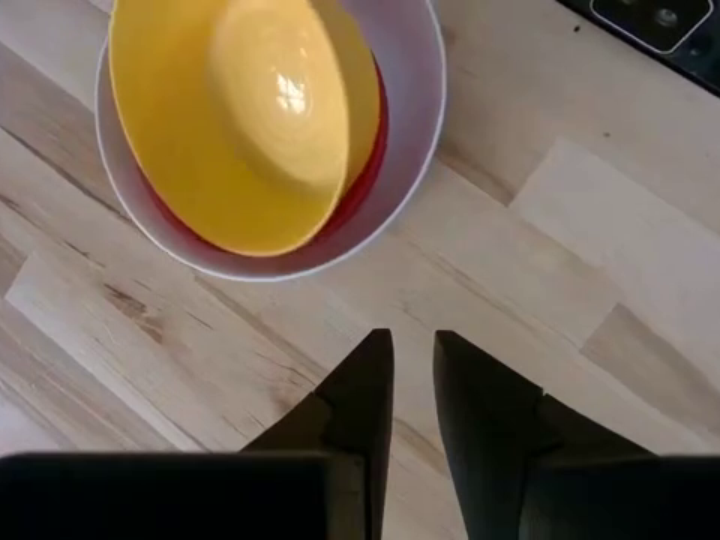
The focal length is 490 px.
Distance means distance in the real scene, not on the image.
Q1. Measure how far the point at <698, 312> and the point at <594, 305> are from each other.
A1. around 47mm

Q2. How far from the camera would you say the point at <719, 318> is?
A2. around 221mm

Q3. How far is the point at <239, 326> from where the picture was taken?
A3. around 278mm

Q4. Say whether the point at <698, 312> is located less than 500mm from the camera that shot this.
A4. yep

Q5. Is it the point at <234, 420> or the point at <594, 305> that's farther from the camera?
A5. the point at <234, 420>

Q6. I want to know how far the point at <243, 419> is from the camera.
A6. around 279mm

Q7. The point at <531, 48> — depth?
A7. around 238mm

